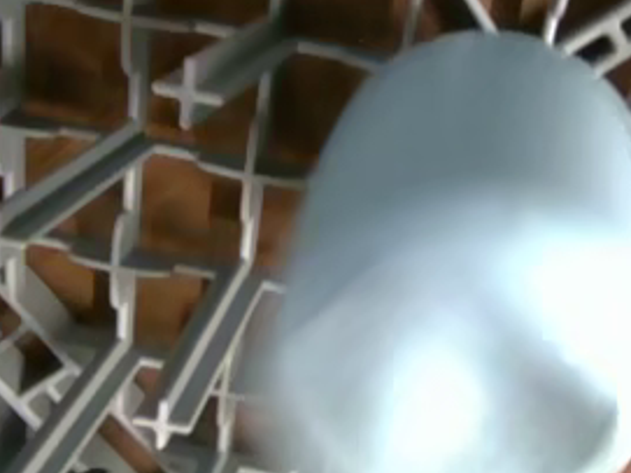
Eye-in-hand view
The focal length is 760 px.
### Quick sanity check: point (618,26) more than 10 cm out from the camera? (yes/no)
Yes.

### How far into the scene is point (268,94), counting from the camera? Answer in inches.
8.7 in.

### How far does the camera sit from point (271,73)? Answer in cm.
21.9 cm.

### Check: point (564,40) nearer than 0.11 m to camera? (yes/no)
No.

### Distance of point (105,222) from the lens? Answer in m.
0.252 m.

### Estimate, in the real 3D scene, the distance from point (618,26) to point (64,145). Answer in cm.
16.9 cm.

